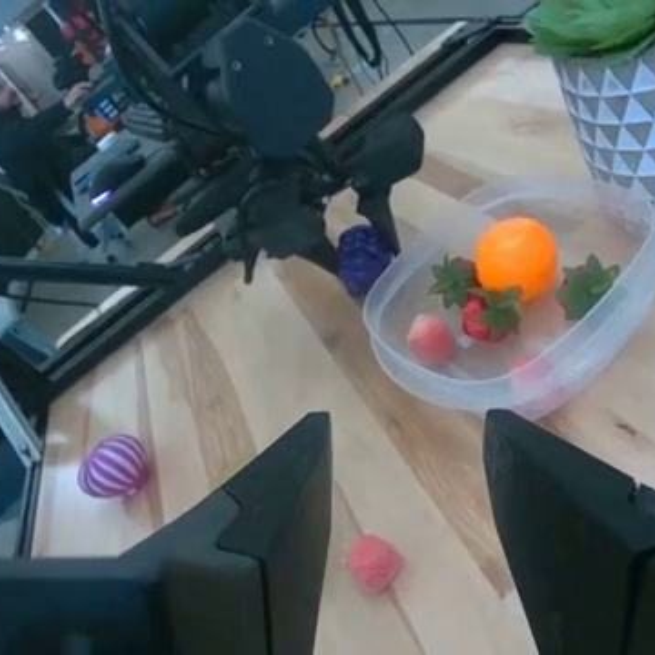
narrower than 6.2 cm, the strawberry at (x=490, y=317)? (Y/N)
Answer:
Y
Do you know how wide the pink ball at (x=115, y=470) is in centimeters? Answer in a sentence.
Answer:
The pink ball at (x=115, y=470) has a width of 5.3 cm.
Would you mind estimating how wide the orange ball at (x=515, y=246) is in centimeters? Answer in a sentence.
Answer:
The orange ball at (x=515, y=246) measures 5.1 cm across.
The pink ball at (x=115, y=470) — depth in centimeters? Answer in a sentence.
Answer:
From the viewpoint of this photo, the pink ball at (x=115, y=470) is 47.5 cm away.
Depth of the orange ball at (x=515, y=246) from the viewer in centimeters? Answer in a sentence.
Answer:
Along the camera's viewing axis, the orange ball at (x=515, y=246) is 37.5 cm out.
